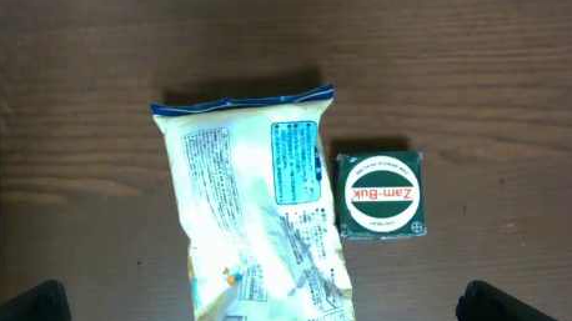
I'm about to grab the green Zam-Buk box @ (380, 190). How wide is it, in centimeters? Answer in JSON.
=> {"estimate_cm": 6.2}
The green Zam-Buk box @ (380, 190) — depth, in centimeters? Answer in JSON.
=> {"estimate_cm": 29.8}
